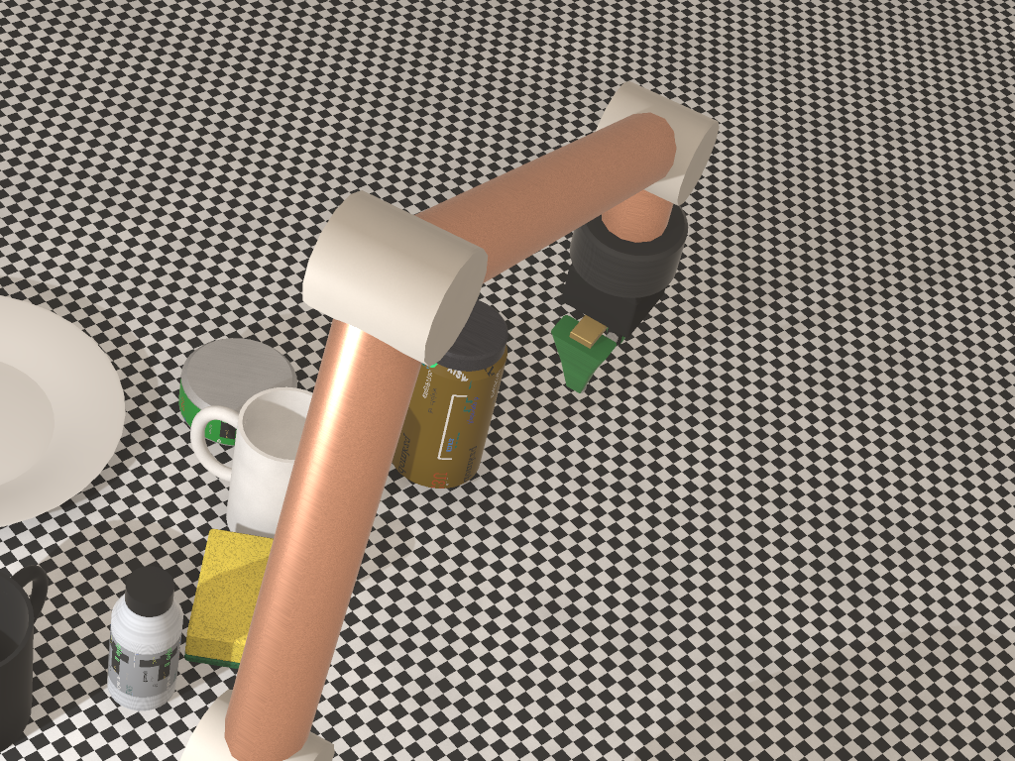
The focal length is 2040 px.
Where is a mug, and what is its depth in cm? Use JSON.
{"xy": [21, 660], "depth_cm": 123.4}
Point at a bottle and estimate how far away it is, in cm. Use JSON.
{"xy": [145, 641], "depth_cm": 126.9}
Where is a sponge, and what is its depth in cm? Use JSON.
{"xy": [226, 597], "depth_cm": 135.7}
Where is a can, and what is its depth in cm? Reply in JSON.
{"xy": [230, 380], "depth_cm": 149.0}
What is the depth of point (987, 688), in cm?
146.0
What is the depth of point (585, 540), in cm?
148.9
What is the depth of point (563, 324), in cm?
142.1
